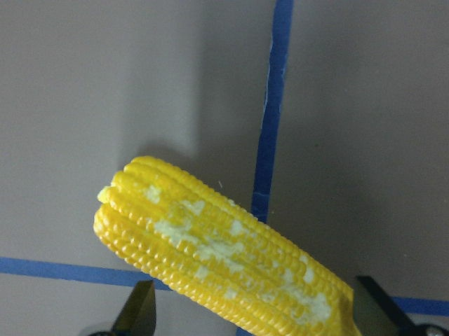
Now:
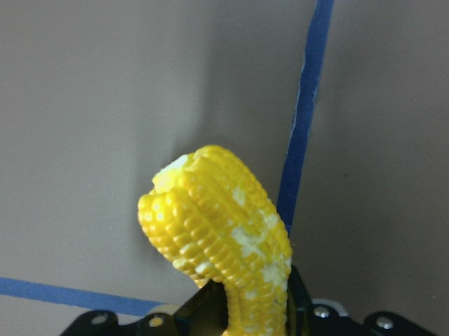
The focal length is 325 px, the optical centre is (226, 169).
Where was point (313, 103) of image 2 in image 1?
[283, 80]
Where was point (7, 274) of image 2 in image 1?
[8, 254]
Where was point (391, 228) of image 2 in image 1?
[362, 193]
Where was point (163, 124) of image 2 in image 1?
[144, 106]
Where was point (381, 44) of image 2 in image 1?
[344, 21]
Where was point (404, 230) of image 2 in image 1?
[374, 194]
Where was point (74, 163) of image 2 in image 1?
[64, 147]
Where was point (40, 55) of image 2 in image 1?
[26, 47]
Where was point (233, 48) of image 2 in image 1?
[206, 31]
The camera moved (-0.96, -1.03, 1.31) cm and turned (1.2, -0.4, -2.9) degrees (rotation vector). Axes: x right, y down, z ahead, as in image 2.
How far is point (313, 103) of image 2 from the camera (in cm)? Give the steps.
Match in image 1: (283, 80)
Lens distortion: small
Without the rotation = (283, 80) rotated by (-1.2, 0.4, 2.9) degrees = (289, 90)
Disparity in x = 289 - 313 = -24 px
Pixels from centre = 289 - 226 = 63 px
Depth = (focal length × move right - pixels from centre × move ahead) / disparity = (325 × (-0.96) - 63 × 1.31) / (-24) = (-312 - 82.53) / (-24) = -394.53 / (-24) = 16.4 cm
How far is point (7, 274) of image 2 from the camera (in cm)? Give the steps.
Match in image 1: (8, 254)
Lens distortion: small
Without the rotation = (8, 254) rotated by (-1.2, 0.4, 2.9) degrees = (6, 250)
Disparity in y = 250 - 274 = -24 px
Pixels from centre = 250 - 169 = 81 px
Depth = (focal length × move down - pixels from centre × move ahead) / disparity = (325 × (-1.03) - 81 × 1.31) / (-24) = (-334.75 - 106.11) / (-24) = -440.86 / (-24) = 18.4 cm
